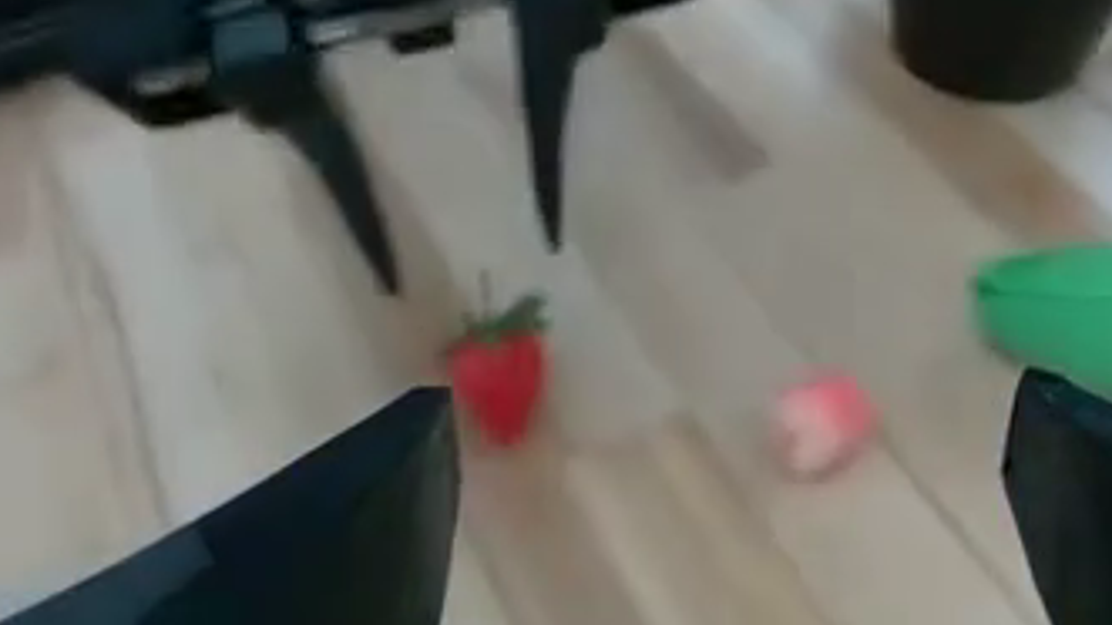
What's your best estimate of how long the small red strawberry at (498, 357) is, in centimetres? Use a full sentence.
The true length of the small red strawberry at (498, 357), not its pixel size, is 4.1 cm.
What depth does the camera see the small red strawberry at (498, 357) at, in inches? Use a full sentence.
The distance from the camera to the small red strawberry at (498, 357) is 13.0 in.
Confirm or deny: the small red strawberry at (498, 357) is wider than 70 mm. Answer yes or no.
no
